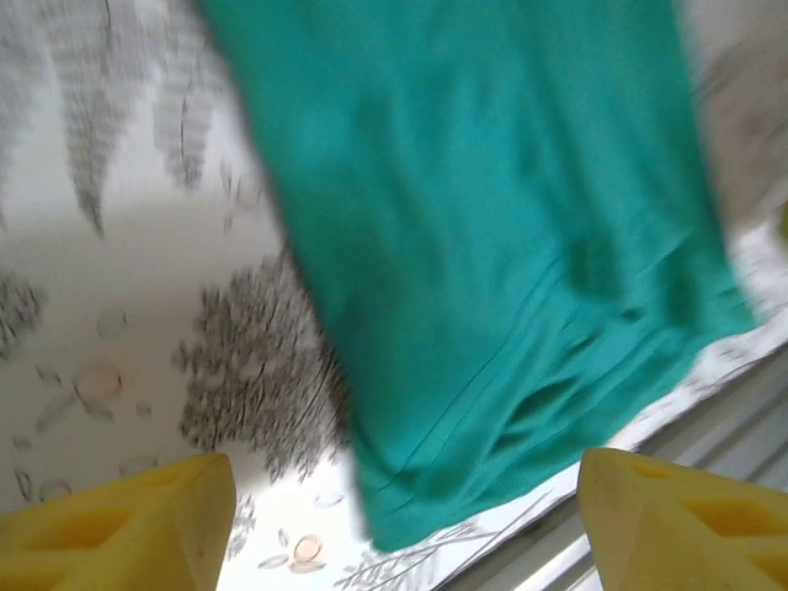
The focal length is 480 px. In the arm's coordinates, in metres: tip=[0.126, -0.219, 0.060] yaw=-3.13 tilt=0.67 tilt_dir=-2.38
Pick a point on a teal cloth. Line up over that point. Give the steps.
Teal cloth: pixel (488, 169)
Spot straight below the gripper: (322, 417)
Error right in the picture ~ 0.051 m
Error up in the picture ~ 0.072 m
Picture right, in the arm's axes = (cos(yaw), sin(yaw)) = (cos(-3.13), sin(-3.13)) = (-1.000, -0.012)
Picture up, in the arm's axes = (-sin(yaw), cos(yaw)) = (0.012, -1.000)
Move = error right * picture right + error up * picture up = 0.051 * (-1.000, -0.012) + 0.072 * (0.012, -1.000) = (-0.050, -0.073) m
New position = tip + move = (0.126, -0.219) + (-0.050, -0.073) = (0.076, -0.292) m
Distance to move = sqrt((-0.050)**2 + (-0.073)**2) = 0.088 m
Lined up before moving (within 0.02 m)? 0.088 >= 0.02, so no
